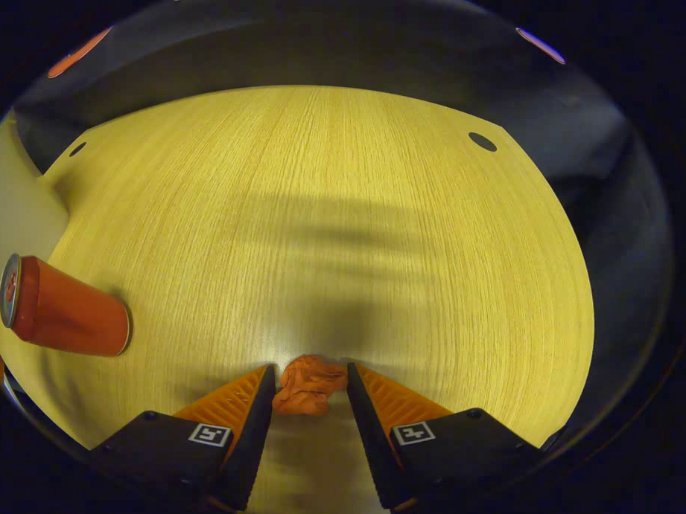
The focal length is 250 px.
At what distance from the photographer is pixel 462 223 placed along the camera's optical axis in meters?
0.203

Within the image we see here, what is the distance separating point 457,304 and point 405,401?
10.0 centimetres

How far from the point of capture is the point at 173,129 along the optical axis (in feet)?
0.745

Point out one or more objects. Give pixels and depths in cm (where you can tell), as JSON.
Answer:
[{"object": "crumpled paper", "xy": [305, 393], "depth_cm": 11.2}, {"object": "pop can", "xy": [58, 308]}, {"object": "desk", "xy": [356, 211], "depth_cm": 19.2}, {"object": "white garbage bin", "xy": [2, 211]}]

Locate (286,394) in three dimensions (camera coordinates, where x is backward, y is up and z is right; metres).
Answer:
(-0.112, -0.088, -0.029)

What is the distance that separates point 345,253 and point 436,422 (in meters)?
0.136

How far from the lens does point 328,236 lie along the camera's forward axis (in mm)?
178

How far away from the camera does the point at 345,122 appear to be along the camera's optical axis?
25.4cm

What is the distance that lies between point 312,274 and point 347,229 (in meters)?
0.049

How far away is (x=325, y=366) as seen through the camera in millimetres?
130

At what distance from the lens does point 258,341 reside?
0.138 metres

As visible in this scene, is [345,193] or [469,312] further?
[345,193]

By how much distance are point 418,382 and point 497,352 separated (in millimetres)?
79

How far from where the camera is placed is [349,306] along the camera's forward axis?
157 millimetres

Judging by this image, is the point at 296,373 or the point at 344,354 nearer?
the point at 296,373

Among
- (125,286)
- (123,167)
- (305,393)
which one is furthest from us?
(123,167)

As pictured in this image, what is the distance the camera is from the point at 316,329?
0.147 meters

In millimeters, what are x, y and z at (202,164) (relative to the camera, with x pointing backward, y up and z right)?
(-199, 112, -140)
